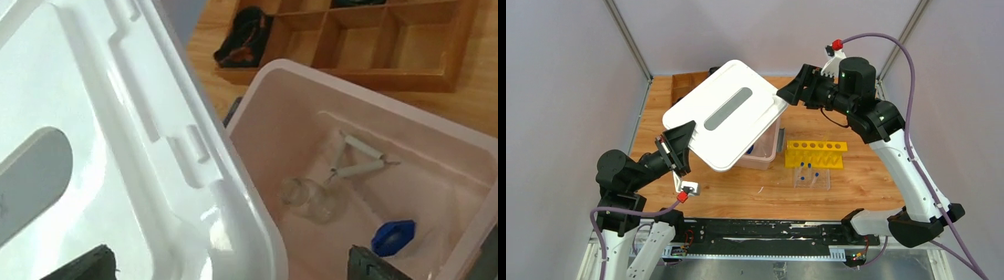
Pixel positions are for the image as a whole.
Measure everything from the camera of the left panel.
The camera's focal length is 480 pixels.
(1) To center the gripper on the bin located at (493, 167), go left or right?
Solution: right
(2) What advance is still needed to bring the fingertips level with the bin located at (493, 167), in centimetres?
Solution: 17.4
